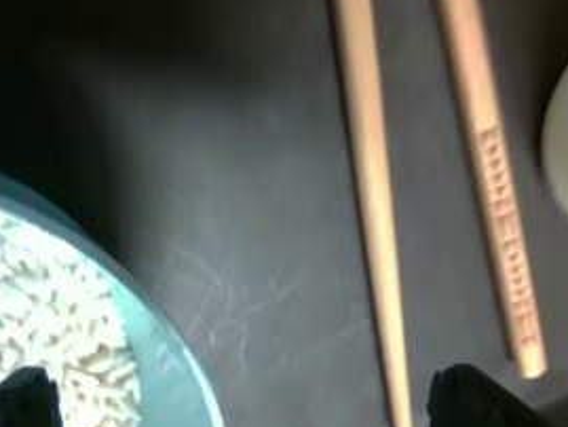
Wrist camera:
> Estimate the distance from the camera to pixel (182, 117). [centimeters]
roughly 14.2 cm
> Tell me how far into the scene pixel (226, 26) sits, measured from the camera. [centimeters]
roughly 13.8 cm
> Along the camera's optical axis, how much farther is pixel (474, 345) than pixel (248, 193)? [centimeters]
roughly 3.6 cm
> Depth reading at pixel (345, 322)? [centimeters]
roughly 17.3 cm
